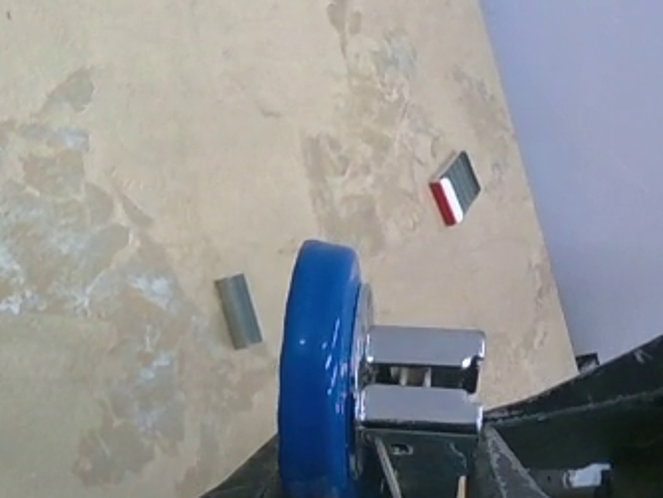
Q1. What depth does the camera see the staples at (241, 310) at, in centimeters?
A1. I'd estimate 39.0 cm.

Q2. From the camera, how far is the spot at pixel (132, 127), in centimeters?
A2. Its depth is about 36.7 cm.

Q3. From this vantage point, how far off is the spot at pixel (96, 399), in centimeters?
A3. About 31.7 cm from the camera.

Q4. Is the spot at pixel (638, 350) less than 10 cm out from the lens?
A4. No

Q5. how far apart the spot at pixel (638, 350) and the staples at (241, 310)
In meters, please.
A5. Roughly 0.230 m in a straight line.

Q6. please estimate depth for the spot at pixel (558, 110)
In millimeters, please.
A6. About 798 mm.

